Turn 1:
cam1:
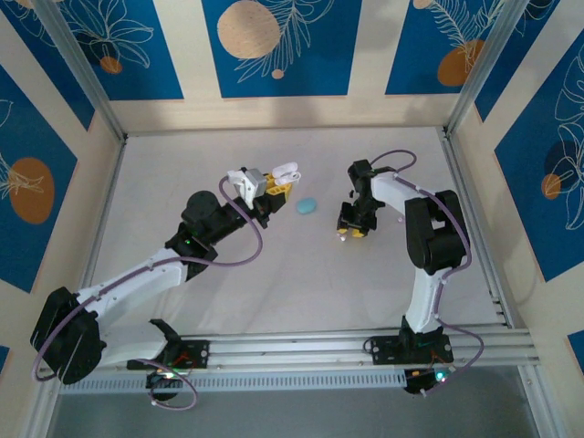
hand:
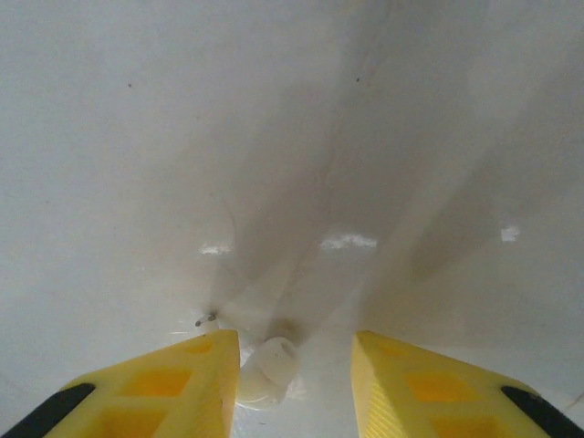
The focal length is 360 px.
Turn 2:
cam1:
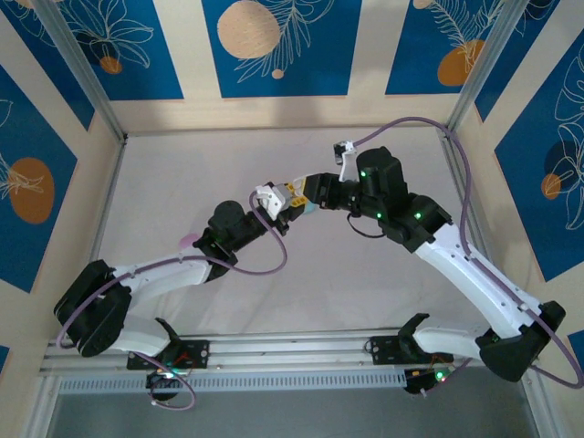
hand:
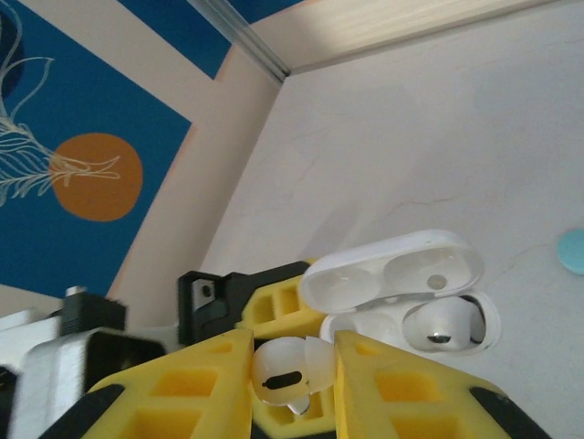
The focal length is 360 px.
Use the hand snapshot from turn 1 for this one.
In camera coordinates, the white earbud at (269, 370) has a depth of 9.4 centimeters.
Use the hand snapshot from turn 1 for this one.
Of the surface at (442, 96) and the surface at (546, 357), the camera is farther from the surface at (546, 357).
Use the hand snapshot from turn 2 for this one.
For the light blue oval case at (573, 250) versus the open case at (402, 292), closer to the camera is the open case.
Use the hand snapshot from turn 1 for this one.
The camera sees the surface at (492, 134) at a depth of 6.3 centimeters.
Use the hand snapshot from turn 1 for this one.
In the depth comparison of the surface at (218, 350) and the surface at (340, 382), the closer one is the surface at (218, 350).
